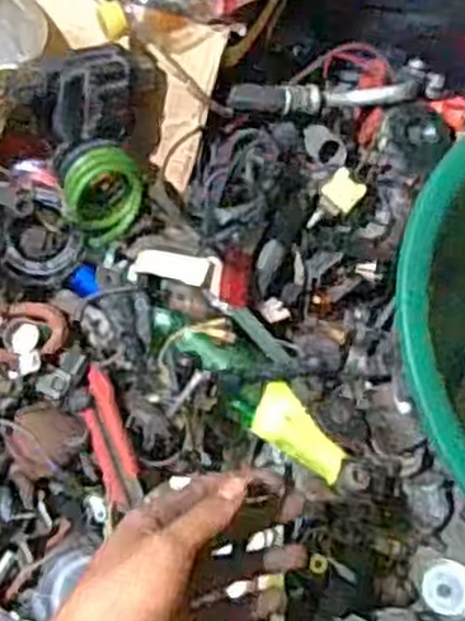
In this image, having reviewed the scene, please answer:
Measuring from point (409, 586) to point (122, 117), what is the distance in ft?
1.402

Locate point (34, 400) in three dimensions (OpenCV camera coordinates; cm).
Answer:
(-15.8, 7.1, 70.0)

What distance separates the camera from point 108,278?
2.405ft

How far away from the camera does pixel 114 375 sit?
726 mm

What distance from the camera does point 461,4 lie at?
2.434 feet

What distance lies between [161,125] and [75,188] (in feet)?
0.316

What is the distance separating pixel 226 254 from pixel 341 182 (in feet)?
0.380

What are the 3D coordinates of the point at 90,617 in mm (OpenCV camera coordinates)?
(-69, 146, 434)

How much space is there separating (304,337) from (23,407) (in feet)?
0.782

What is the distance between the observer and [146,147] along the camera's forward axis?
2.298 ft

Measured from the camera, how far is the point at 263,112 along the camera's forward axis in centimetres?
74.5

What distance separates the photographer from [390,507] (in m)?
0.725

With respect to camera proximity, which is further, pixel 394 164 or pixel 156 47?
pixel 394 164

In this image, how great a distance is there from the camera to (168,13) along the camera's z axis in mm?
688

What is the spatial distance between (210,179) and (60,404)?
0.738ft

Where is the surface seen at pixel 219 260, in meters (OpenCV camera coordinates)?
(-0.011, -0.040, 0.685)

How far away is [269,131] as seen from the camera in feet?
2.503

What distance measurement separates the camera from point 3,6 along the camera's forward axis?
0.718 metres

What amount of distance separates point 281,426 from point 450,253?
19.4cm
